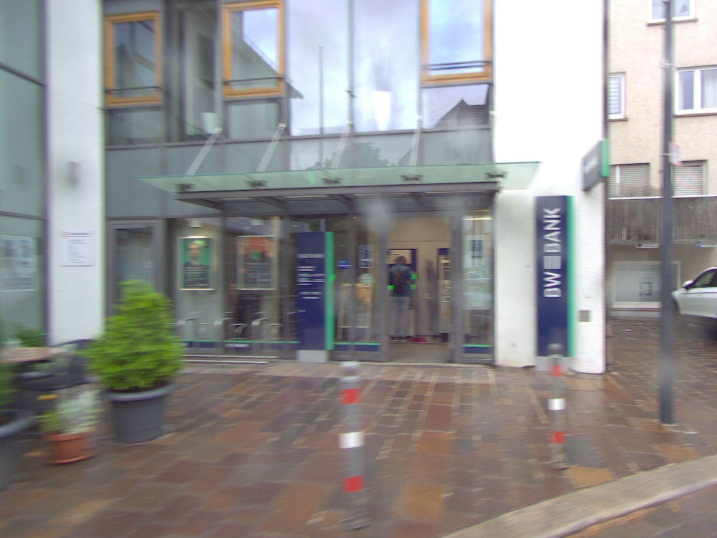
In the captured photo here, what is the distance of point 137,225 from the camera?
8587mm

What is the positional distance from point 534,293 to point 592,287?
2.79 ft

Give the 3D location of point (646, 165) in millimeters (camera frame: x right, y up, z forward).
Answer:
(8928, 3079, 13973)

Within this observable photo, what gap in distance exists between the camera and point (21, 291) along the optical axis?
8869mm

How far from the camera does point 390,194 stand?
733 cm

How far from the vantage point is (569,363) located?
262 inches

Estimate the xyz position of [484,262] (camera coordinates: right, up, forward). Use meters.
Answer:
(1.93, 0.10, 7.08)

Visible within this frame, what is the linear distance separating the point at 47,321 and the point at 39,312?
23cm

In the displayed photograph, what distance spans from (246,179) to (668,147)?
199 inches

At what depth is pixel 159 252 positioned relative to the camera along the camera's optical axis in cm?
815

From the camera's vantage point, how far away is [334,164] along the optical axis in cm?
751

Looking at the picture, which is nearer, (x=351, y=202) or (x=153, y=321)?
(x=153, y=321)

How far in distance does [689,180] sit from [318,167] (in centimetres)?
1310

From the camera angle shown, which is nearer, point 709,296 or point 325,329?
point 325,329

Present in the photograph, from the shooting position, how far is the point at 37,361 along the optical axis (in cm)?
856

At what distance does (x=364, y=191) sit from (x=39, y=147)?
599cm

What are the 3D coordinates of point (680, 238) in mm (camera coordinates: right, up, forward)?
(9846, 888, 13710)

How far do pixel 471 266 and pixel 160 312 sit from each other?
449cm

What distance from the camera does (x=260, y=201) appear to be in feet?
25.5

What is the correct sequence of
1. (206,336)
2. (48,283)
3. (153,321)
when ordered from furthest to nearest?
(48,283), (206,336), (153,321)

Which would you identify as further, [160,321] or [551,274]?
[551,274]

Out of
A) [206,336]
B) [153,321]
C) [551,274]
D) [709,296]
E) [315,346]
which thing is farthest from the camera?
[709,296]

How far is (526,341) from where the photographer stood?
6.78 meters
